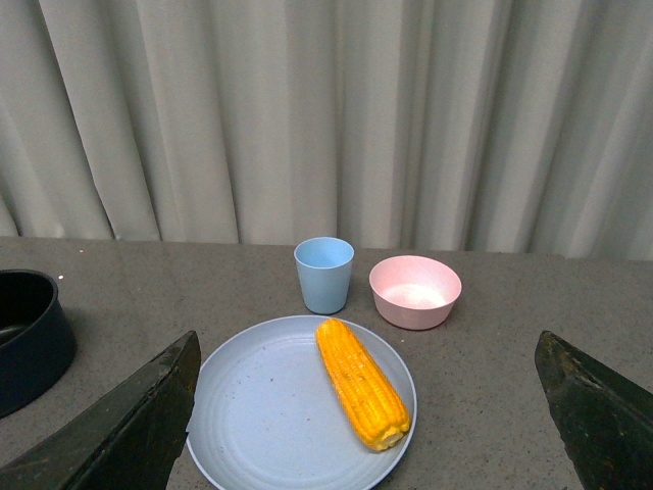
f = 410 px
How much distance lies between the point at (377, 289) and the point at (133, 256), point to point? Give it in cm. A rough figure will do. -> 42
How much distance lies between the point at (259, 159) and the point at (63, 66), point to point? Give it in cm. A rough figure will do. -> 29
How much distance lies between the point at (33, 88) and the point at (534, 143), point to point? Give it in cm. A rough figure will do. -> 74
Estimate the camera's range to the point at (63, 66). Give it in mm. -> 557
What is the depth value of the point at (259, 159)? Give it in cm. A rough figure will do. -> 64
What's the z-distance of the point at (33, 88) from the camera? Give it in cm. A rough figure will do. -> 59
